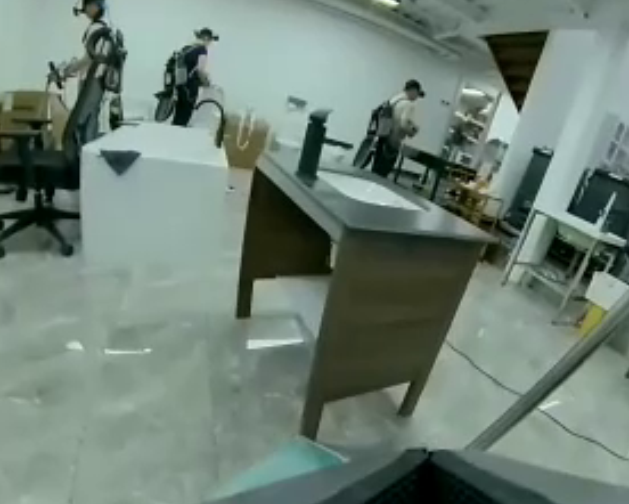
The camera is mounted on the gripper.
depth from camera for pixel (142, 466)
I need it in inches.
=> Somewhere near 32.8 inches.
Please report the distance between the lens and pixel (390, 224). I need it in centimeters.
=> It's about 75.5 centimeters away.
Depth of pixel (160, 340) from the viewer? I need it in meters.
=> Depth: 1.309 meters.
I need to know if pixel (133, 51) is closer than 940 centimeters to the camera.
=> Yes
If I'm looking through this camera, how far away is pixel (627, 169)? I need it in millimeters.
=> Roughly 3304 millimeters.
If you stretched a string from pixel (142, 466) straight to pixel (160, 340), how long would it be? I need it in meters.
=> Close to 0.536 meters.
